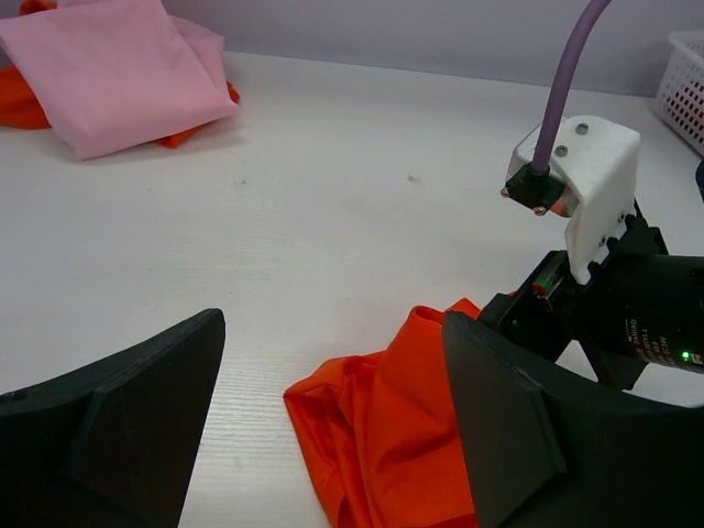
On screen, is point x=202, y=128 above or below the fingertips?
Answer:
Above.
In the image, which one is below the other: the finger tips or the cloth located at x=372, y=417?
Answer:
The cloth located at x=372, y=417.
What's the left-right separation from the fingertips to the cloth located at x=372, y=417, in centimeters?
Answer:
Right: 2.2 centimeters.
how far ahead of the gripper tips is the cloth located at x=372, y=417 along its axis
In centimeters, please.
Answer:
2.5 centimeters.
